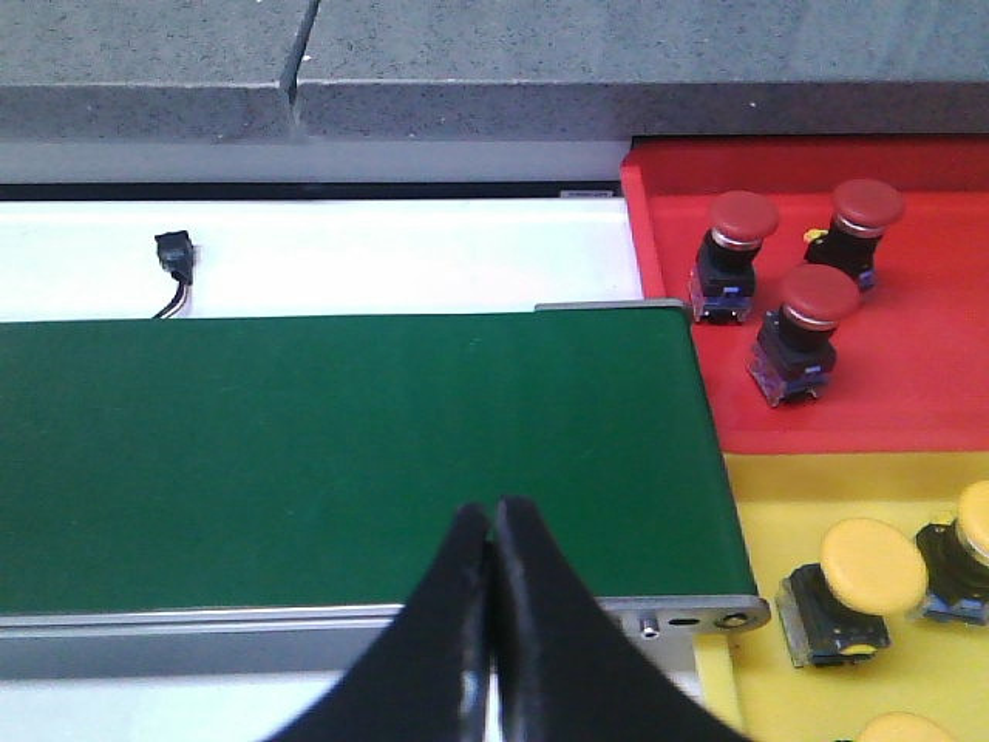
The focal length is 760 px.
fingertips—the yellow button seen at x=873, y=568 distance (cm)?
22.4 centimeters
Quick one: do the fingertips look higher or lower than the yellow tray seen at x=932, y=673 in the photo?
Higher
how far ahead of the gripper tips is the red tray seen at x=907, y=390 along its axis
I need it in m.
0.298 meters
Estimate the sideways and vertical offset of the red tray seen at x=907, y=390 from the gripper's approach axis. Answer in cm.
Right: 22.8 centimeters, down: 9.9 centimeters
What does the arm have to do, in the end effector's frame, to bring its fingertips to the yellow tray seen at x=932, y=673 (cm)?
Right: 18.8 centimeters, down: 17.5 centimeters, forward: 16.6 centimeters
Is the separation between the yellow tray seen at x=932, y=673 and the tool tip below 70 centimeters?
Yep
